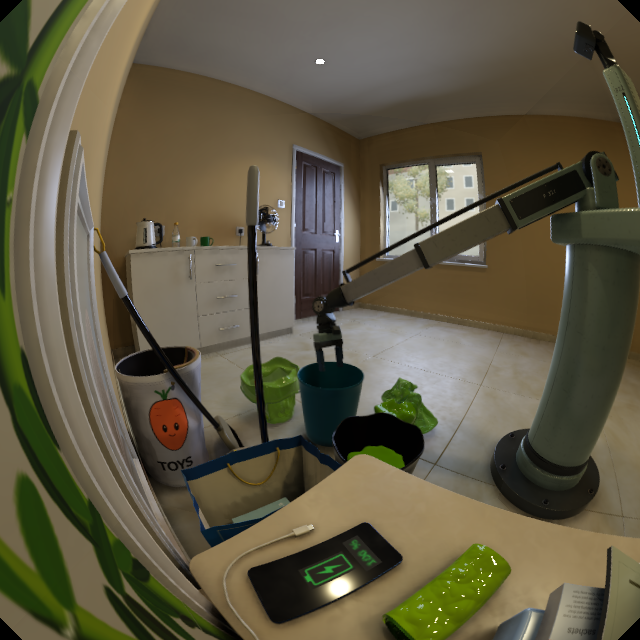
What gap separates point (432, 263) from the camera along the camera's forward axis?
683mm

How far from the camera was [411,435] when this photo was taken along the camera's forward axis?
65.7cm

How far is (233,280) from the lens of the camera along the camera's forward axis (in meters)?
1.909

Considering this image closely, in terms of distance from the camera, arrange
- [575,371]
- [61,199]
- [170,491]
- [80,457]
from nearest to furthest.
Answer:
[80,457]
[61,199]
[575,371]
[170,491]

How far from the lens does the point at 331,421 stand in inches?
34.44

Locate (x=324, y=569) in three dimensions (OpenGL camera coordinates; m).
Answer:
(0.005, -0.272, -0.196)

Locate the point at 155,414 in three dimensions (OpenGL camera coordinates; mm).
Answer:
(-441, -253, -580)

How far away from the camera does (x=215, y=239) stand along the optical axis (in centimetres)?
214.3

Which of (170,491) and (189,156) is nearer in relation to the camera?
(170,491)

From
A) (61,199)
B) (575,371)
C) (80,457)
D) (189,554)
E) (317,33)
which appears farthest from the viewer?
(317,33)

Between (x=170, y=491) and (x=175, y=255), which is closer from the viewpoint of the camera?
(x=170, y=491)

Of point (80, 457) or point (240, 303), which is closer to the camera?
point (80, 457)

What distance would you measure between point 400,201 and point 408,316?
287.8 cm

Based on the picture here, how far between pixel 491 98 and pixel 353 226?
2512 millimetres

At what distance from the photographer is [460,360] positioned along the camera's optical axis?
175.2cm

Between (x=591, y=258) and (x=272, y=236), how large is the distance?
8.453 feet

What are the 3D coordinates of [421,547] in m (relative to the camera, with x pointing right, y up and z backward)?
(0.124, -0.277, -0.219)

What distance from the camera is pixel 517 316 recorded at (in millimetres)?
2336

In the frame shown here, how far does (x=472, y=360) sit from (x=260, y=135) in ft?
9.380

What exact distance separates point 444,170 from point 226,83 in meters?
4.035

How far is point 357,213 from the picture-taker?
352.1 cm

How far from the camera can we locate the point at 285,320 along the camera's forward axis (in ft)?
7.712

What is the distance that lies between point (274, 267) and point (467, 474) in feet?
6.478
